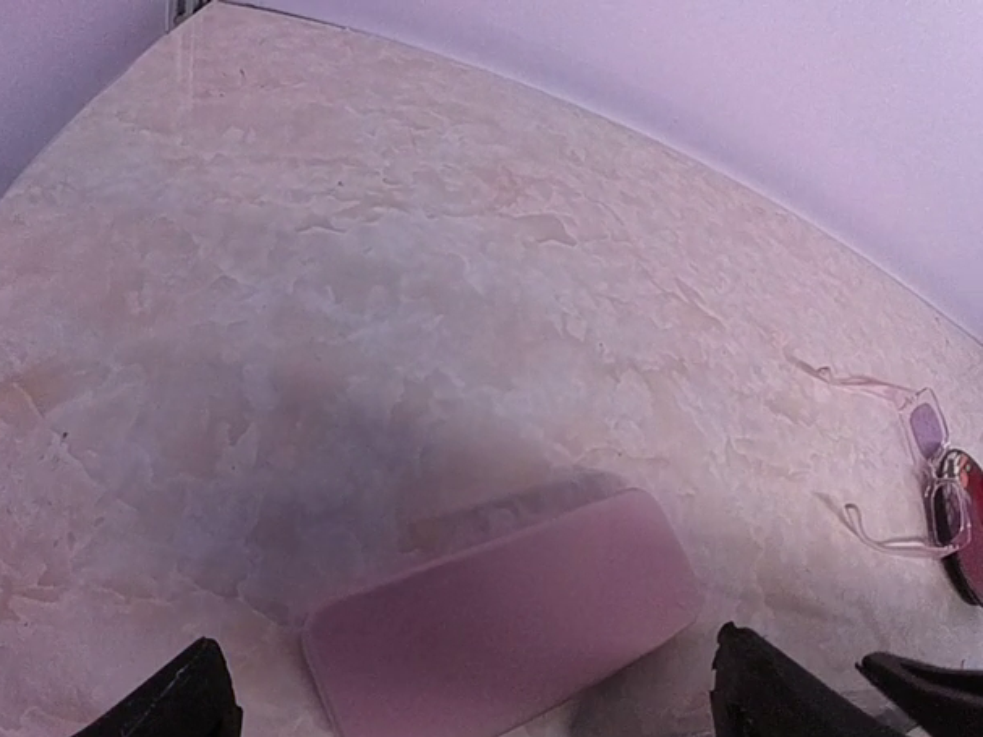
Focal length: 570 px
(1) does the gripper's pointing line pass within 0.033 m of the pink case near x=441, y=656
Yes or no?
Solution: No
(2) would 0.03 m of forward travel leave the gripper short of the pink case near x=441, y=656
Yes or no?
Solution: Yes
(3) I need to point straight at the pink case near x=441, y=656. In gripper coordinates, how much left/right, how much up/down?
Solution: Left by 0.009 m; down by 0.075 m
